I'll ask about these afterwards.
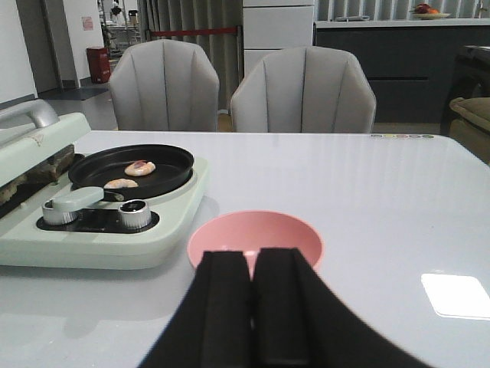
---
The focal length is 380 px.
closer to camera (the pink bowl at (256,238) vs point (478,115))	the pink bowl at (256,238)
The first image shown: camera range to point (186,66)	176.1 centimetres
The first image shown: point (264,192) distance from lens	60.5 centimetres
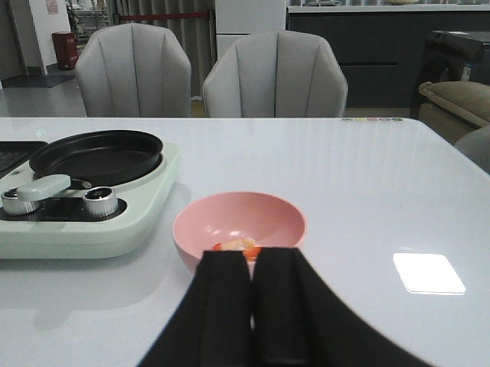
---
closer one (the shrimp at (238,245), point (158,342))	point (158,342)
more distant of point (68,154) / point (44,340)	point (68,154)
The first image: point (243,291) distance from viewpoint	9.1 centimetres
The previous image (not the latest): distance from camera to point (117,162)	57.4 centimetres
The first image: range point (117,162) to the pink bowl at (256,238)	27.1 centimetres
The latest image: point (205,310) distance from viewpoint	8.3 centimetres
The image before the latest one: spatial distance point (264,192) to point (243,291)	51.5 centimetres
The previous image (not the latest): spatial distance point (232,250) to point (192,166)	18.5 centimetres
